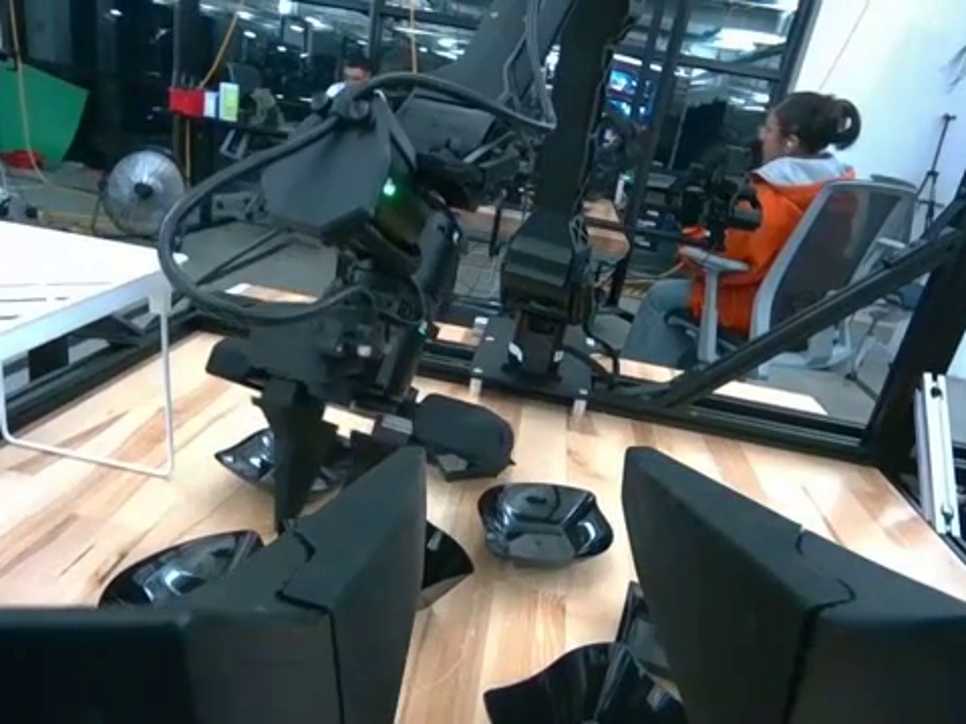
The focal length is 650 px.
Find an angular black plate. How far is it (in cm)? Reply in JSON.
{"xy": [548, 529], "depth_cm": 41.9}
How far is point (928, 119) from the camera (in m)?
3.36
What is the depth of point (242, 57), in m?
3.96
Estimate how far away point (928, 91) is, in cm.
333.4
